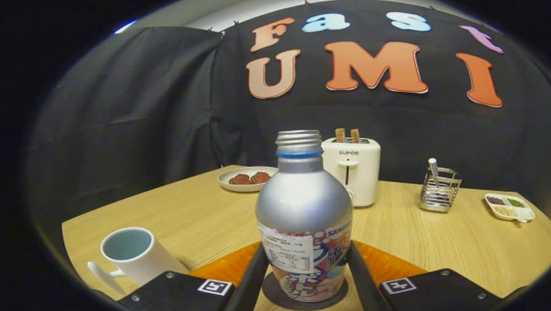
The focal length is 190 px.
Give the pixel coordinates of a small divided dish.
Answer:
(509, 206)

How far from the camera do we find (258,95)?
91.5 cm

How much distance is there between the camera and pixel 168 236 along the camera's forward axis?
0.976ft

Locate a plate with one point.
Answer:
[224, 180]

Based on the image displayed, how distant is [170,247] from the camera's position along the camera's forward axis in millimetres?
263

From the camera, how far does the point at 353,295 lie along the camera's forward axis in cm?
14.5

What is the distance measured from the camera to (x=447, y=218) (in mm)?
265

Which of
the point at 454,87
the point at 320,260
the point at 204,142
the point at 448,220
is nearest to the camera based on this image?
the point at 320,260

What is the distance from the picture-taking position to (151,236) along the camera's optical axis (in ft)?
0.548

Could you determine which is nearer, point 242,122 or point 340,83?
point 340,83

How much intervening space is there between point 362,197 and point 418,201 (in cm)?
16.3

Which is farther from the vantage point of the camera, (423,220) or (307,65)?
(307,65)

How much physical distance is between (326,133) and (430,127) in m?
0.408

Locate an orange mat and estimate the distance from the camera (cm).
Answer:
(392, 265), 8.2 cm

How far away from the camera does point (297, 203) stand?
0.098 metres

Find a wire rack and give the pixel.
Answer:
[438,190]

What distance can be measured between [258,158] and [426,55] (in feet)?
3.103

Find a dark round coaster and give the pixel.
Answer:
(282, 295)

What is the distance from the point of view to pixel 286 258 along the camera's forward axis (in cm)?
10.4

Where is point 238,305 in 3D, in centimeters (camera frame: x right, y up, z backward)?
(-2.1, -7.6, -6.2)

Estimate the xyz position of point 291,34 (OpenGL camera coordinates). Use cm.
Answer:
(4.5, 64.9, -73.2)

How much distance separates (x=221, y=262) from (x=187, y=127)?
941 mm

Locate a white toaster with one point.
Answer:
(355, 170)
